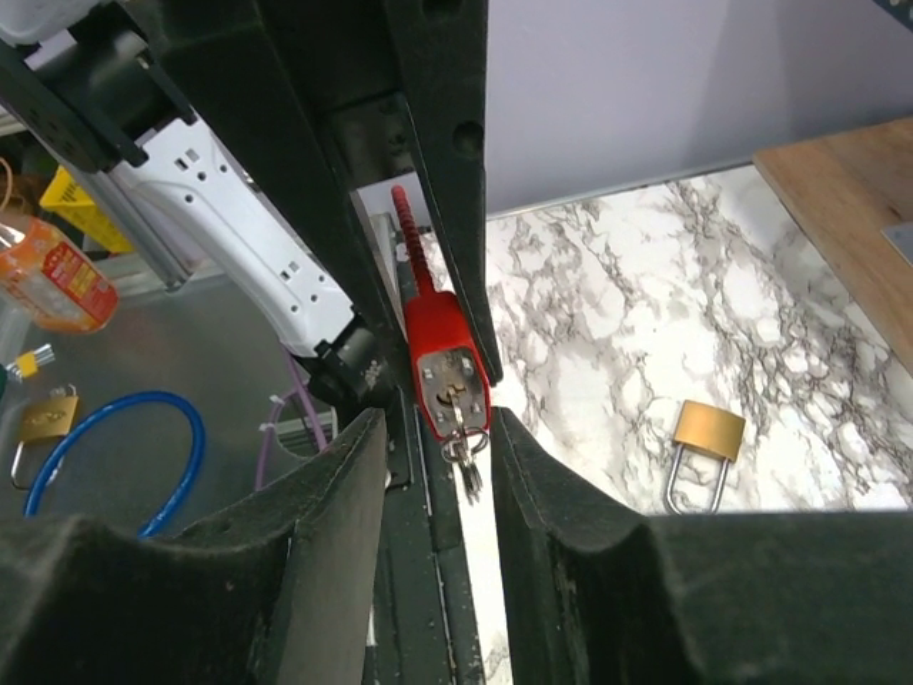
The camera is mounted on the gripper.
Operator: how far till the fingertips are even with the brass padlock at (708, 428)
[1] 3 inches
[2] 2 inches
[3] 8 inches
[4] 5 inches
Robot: [3]
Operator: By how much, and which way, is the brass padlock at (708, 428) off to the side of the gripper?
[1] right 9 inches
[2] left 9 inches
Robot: [1]
